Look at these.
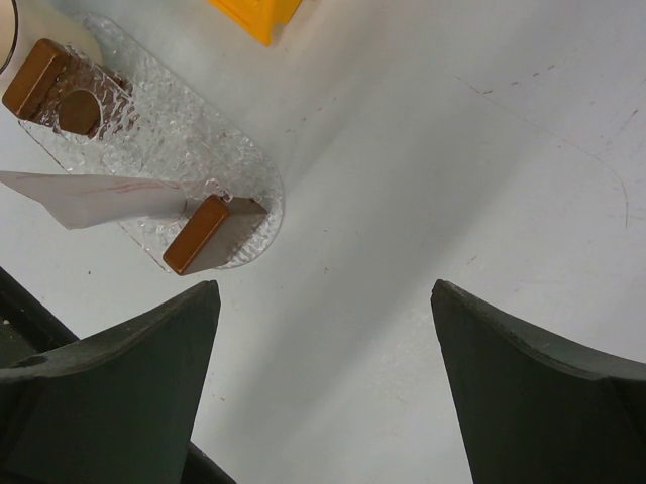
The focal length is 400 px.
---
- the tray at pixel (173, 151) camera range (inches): 13.6
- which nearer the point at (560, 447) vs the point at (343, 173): point at (560, 447)
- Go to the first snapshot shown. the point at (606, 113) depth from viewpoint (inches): 11.0
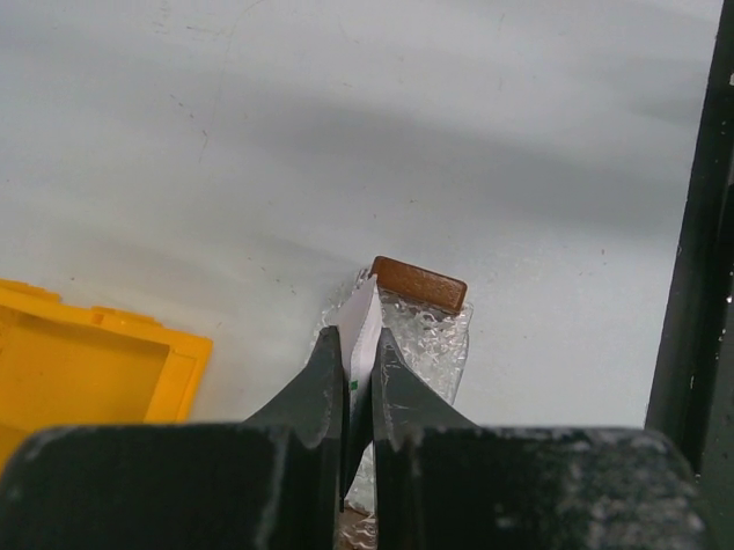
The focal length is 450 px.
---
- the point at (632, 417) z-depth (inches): 13.2
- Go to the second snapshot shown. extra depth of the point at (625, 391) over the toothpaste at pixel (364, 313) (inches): 7.7
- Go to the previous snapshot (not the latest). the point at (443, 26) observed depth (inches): 11.7
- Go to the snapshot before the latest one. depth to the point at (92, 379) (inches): 2.8
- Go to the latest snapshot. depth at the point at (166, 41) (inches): 15.8
